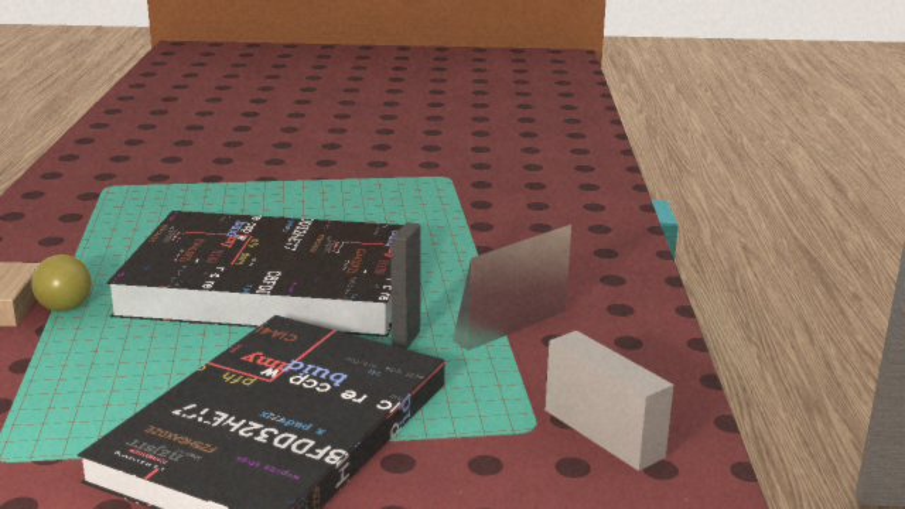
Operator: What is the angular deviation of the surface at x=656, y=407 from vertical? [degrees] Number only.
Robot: 0
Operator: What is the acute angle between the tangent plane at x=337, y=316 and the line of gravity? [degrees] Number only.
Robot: 0
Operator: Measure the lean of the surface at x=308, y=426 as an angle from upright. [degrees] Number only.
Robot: 90
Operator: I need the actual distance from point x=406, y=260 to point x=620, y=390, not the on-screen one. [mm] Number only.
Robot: 172
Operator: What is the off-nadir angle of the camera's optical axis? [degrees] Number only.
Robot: 66
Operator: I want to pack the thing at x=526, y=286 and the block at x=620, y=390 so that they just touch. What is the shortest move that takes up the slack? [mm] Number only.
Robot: 85
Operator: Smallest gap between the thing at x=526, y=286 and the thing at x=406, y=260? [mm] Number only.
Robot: 25
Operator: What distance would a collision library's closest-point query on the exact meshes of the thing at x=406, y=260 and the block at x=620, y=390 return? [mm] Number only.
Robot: 112
